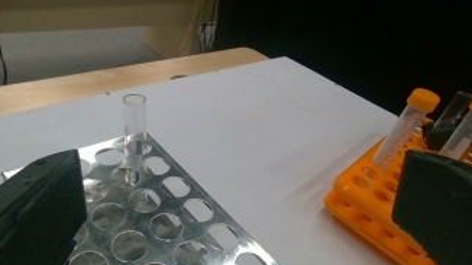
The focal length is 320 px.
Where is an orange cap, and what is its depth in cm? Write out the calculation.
Position in the image: (423, 100)
Endpoints: (412, 94), (435, 105)
Apparent size = sqrt((435 - 412)**2 + (105 - 94)**2) = 25 px
True size ~ 2.0 cm
Depth = focal length * true size / apparent size = 320 * 2.0 / 25 = 25.6 cm
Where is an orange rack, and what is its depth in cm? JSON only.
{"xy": [359, 199], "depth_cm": 27.3}
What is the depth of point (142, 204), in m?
0.19
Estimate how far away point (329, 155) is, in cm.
39.7
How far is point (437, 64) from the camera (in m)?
0.94
